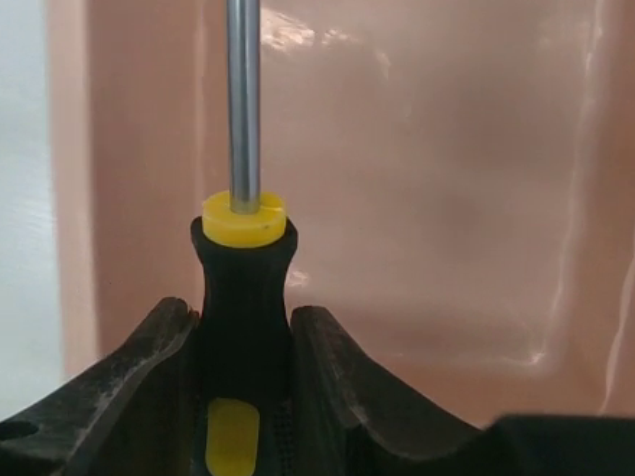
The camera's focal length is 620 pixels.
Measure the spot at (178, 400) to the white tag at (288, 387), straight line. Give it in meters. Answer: Not in view.
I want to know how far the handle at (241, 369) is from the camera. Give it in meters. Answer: 0.123
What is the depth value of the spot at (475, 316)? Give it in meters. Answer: 0.311
